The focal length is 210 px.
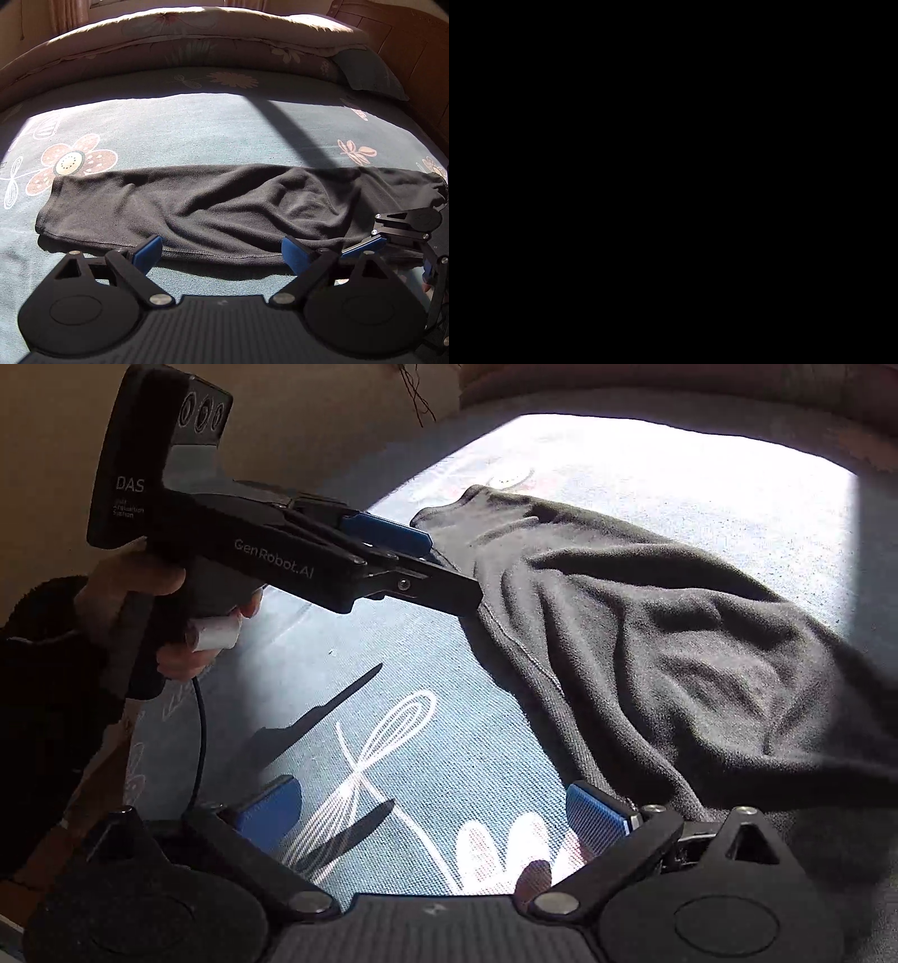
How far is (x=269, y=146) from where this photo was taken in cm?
33.9

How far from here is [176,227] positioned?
21.7 cm

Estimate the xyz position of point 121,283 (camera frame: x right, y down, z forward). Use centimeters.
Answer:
(-4.1, 3.9, 6.9)

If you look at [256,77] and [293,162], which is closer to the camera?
[293,162]

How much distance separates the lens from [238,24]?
55.1 cm

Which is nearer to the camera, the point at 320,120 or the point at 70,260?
the point at 70,260

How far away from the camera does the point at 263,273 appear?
196 mm

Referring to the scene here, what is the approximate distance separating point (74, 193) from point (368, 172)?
0.484 metres

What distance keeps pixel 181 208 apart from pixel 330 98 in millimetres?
590

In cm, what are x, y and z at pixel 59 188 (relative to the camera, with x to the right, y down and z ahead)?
(-23.8, 0.4, 23.0)

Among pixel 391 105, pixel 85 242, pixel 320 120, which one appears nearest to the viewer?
pixel 85 242

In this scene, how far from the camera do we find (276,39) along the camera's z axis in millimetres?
620

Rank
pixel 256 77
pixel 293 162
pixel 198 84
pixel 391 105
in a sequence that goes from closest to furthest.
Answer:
pixel 293 162 < pixel 198 84 < pixel 256 77 < pixel 391 105

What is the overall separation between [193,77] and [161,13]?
27.9 cm

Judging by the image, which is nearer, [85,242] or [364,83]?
[85,242]

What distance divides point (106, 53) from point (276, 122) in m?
0.595

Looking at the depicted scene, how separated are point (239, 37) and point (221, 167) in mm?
579

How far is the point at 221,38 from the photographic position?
580 mm

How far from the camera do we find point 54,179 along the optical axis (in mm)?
237

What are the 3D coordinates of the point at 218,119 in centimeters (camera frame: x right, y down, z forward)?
(-1.4, -12.2, 37.8)

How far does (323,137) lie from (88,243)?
0.434 m

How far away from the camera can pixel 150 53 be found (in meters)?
0.547

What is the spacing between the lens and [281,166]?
0.301 metres
